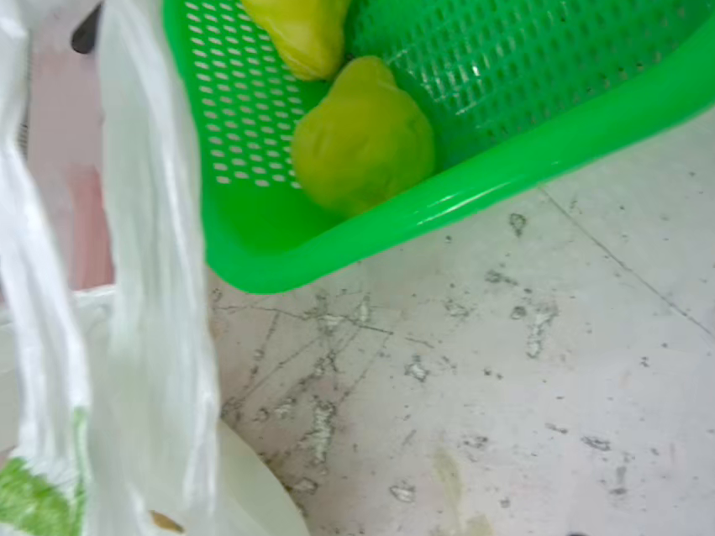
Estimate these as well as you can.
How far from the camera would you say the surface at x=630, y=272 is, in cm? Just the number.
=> 24.9
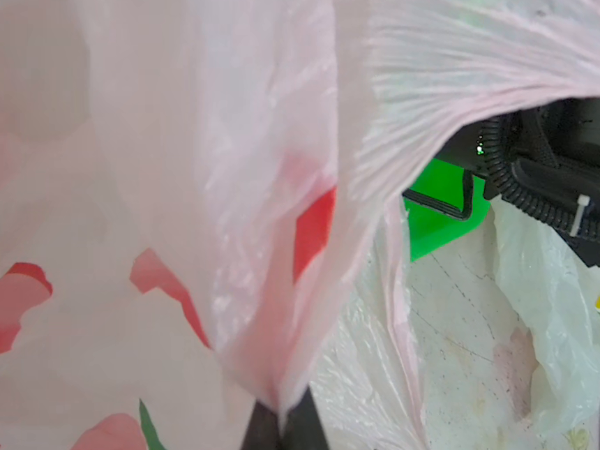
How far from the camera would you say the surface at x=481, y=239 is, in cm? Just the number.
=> 60.1
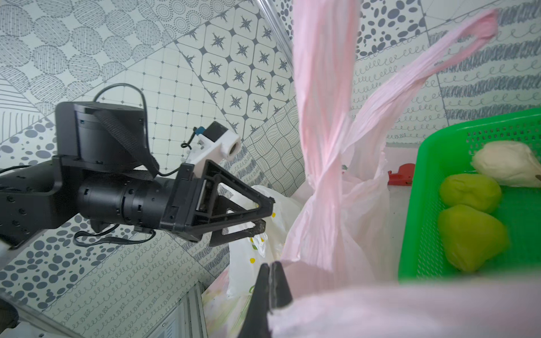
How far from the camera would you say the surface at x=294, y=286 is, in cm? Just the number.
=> 12.3
